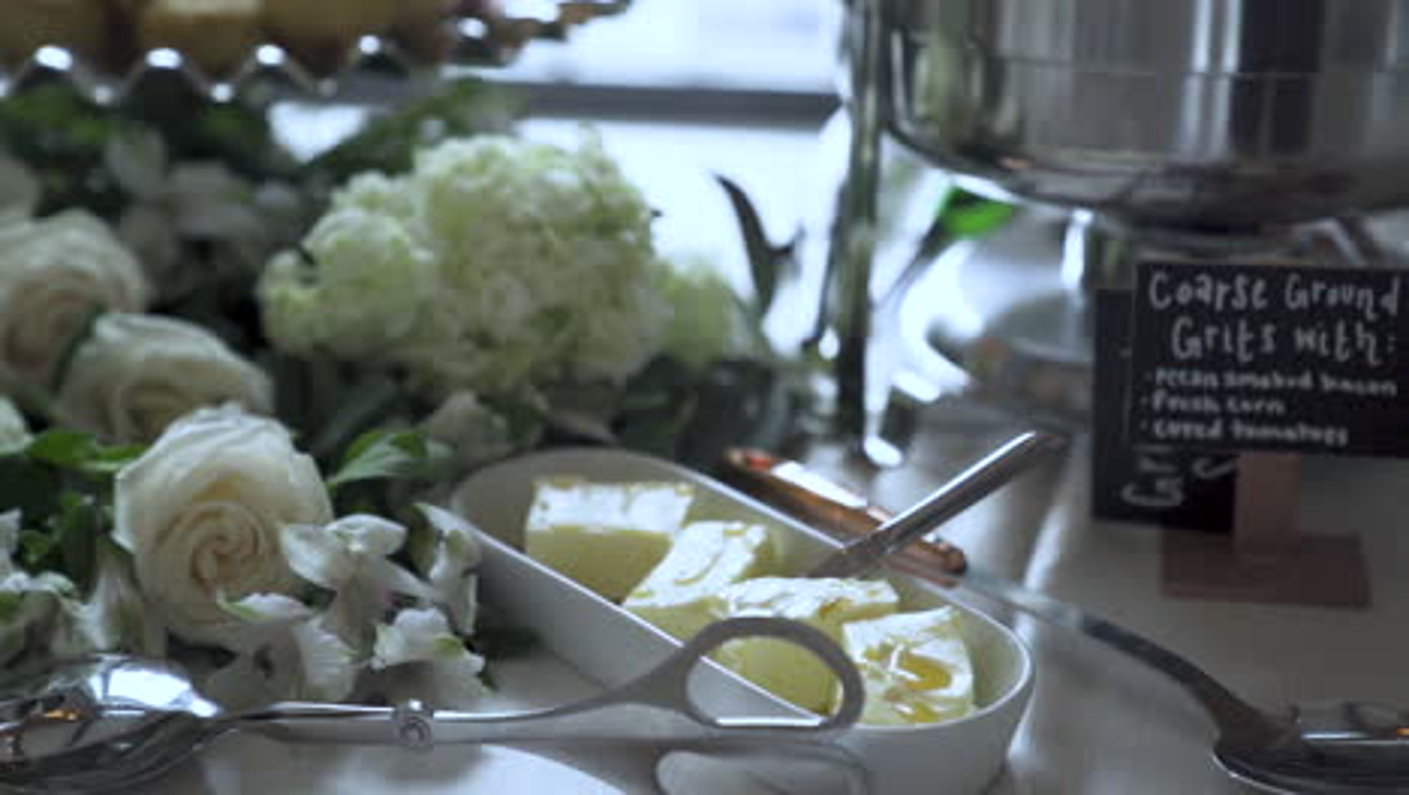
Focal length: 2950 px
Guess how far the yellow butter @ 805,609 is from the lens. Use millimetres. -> 1023 mm, roughly.
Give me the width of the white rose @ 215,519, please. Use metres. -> I'd estimate 0.081 m.
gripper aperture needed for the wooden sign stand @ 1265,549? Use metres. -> It's about 0.079 m across.
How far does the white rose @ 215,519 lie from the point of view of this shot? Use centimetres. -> Roughly 105.0 cm from the viewpoint.
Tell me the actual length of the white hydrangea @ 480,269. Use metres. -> Around 0.161 m long.
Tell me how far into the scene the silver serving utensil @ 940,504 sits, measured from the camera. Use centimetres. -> Maybe 108.4 cm.
